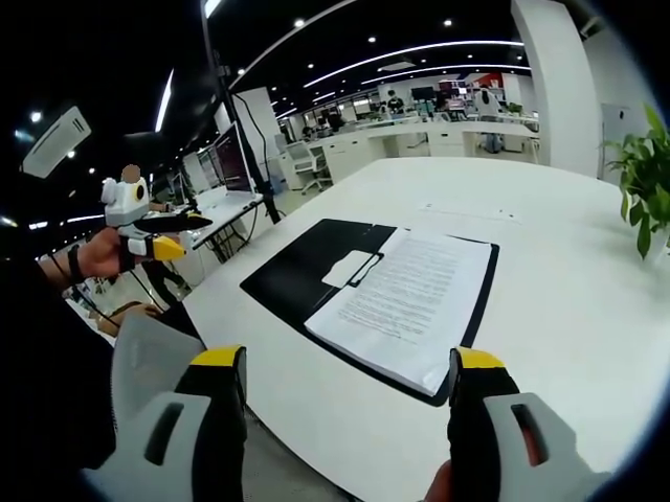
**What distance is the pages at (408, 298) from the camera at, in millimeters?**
320

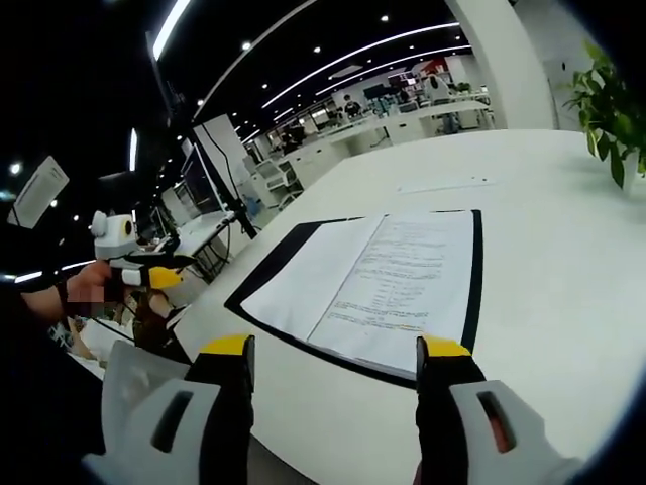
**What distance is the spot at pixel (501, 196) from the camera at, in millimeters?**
324

